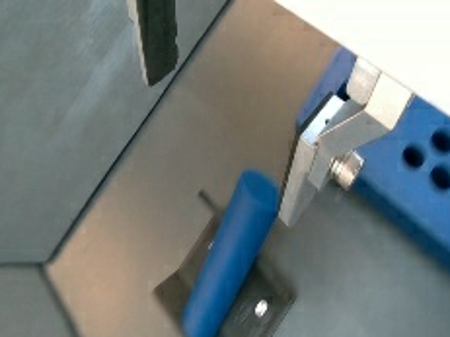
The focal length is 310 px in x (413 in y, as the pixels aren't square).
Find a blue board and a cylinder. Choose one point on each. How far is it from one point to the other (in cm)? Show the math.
Blue board: pixel (410, 174), depth ≈ 28.0 cm
Cylinder: pixel (250, 217), depth ≈ 24.8 cm
Difference across the image ≈ 15.6 cm
Depth difference = 28.0 − 24.8 = 3.2 cm
Total distance = √(difference across the image² + depth difference²) = √(15.6² + 3.2²) = 15.9 cm
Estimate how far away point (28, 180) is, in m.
0.412
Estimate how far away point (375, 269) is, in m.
0.317
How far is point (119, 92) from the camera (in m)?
0.418
